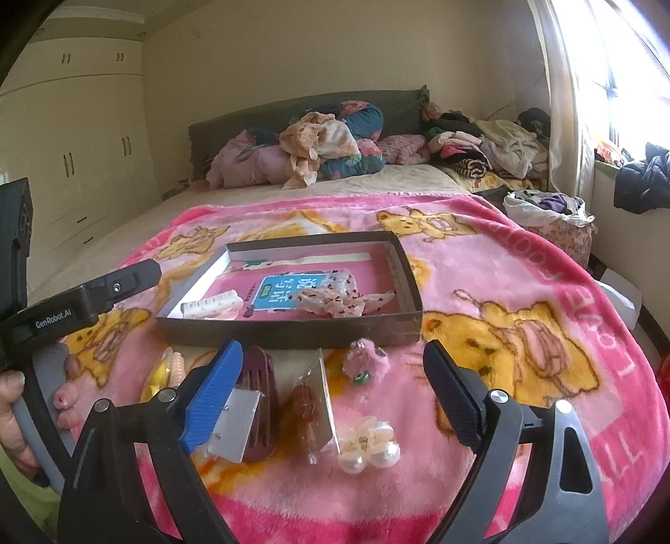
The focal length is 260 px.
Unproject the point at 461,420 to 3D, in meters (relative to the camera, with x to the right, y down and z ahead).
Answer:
(0.044, 0.050, 0.070)

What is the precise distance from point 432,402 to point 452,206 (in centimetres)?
57.3

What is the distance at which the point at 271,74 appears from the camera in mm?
1752

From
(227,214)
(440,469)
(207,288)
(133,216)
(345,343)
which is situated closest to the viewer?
(440,469)

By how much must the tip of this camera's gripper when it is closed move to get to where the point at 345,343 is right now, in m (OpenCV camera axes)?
(0.011, 0.031, 0.115)

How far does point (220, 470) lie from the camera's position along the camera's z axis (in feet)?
0.471

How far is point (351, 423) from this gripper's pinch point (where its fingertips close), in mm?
96

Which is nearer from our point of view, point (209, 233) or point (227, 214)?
point (209, 233)

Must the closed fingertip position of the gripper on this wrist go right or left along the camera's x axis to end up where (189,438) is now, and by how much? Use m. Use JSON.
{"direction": "left", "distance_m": 0.044}

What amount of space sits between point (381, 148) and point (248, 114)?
1236 millimetres

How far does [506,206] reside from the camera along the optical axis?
1.132m

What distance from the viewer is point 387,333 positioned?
0.234 metres

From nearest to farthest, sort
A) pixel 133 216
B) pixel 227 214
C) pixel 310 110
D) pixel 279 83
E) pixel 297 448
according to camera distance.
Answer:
pixel 297 448, pixel 227 214, pixel 310 110, pixel 279 83, pixel 133 216

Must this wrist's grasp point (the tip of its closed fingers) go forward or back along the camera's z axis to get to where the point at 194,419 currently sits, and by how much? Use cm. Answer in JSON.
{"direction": "back", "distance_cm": 6.6}

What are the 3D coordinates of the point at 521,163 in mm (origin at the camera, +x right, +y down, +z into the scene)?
(1145, -678, 1144)

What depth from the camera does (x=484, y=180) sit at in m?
1.292

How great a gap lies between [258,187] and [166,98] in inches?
81.99

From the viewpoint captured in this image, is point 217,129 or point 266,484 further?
point 217,129

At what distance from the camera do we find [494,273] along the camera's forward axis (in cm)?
33.2

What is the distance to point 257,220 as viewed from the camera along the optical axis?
651 millimetres

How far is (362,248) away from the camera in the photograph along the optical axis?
16.86 inches

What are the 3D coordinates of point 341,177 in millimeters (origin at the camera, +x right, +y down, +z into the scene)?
(41, -477, 1196)

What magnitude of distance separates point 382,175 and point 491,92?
1.672 meters

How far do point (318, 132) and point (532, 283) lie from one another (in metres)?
1.167

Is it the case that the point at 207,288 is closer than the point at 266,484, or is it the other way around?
the point at 266,484

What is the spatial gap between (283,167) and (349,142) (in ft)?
1.165

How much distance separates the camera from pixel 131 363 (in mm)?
234
